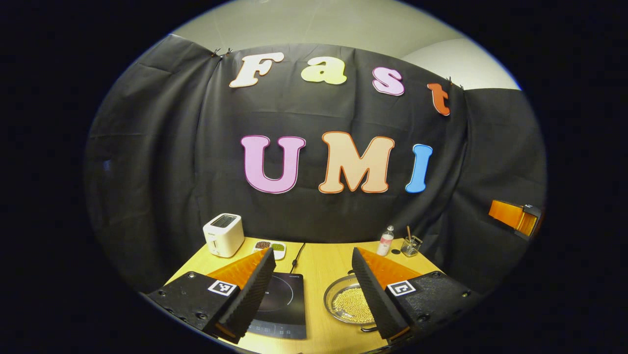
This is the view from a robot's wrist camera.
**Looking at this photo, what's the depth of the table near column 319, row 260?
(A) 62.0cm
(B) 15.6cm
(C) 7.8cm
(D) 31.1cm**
A

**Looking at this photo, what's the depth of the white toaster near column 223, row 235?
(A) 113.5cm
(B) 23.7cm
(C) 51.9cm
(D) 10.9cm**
C

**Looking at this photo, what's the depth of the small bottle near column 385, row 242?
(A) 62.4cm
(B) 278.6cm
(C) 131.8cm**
A

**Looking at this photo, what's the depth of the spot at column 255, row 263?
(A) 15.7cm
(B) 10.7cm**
B

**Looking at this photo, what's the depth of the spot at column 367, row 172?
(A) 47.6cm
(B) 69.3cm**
B

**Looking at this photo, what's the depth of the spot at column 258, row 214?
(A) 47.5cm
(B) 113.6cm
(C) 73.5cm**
C

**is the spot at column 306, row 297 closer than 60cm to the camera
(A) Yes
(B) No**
A

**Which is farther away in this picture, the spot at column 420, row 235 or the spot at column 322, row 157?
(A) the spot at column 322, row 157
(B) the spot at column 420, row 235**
B

